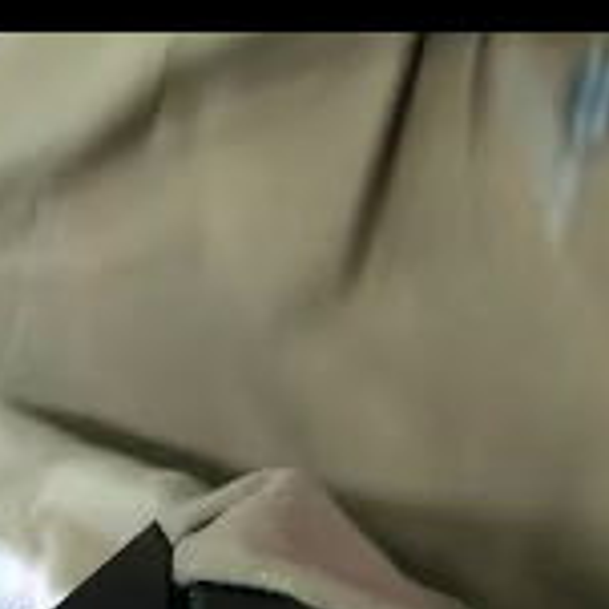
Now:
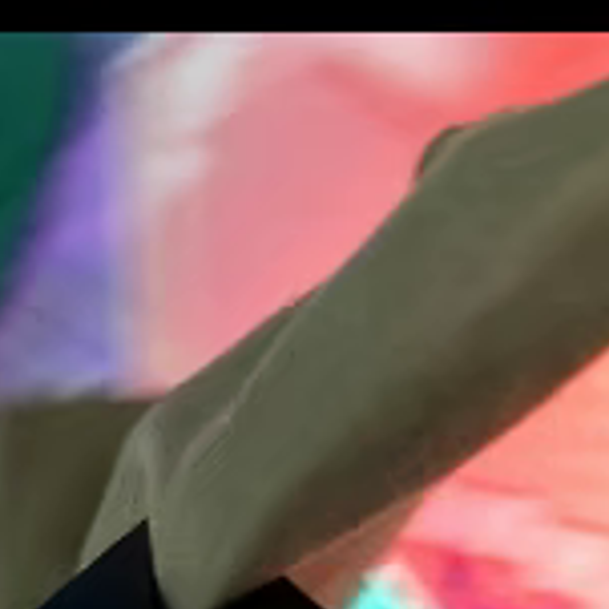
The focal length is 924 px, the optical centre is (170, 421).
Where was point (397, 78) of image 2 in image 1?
out of view
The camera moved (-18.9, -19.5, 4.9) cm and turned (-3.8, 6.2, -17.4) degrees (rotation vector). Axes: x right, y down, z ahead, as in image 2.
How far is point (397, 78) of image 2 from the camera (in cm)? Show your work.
Same point in image 1: out of view, so can't triangulate
Depth: about 44.6 cm
